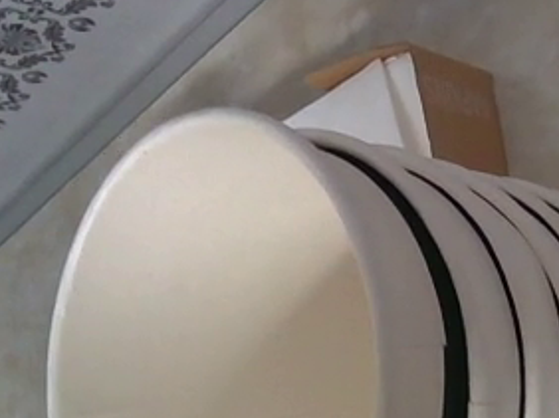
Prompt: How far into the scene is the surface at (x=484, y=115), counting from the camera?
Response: 31.8 cm, roughly.

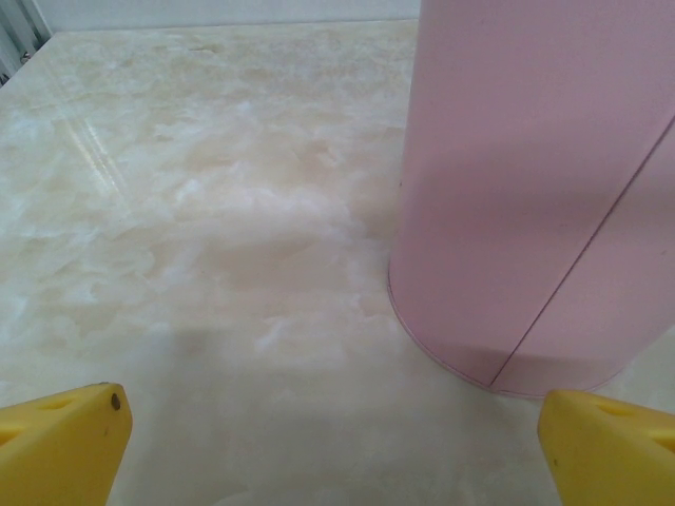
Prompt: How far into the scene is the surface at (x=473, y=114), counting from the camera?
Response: 8.8 cm, roughly.

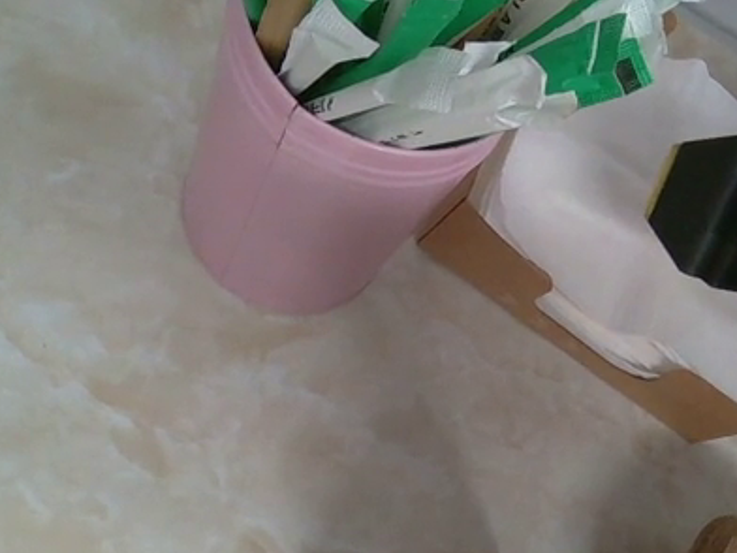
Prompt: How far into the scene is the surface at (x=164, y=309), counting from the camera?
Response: 34.9 cm, roughly.

